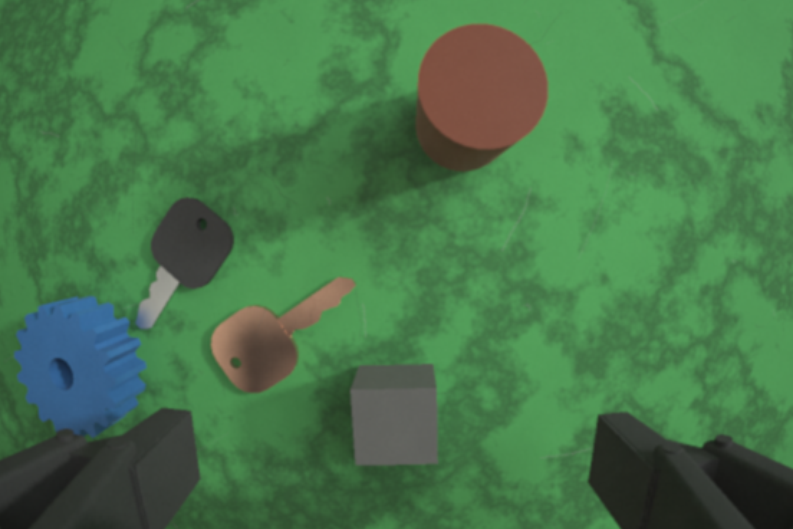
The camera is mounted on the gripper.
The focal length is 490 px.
(1) Would the gripper have to move left or right to meet the key at (270, 338)?
Solution: left
(2) left or right to line up w/ the key at (184, 253)?
Solution: left
(3) How far do I need to slide sideways to line up with the gear at (88, 360)? No need to be exact.
Solution: left: 99mm
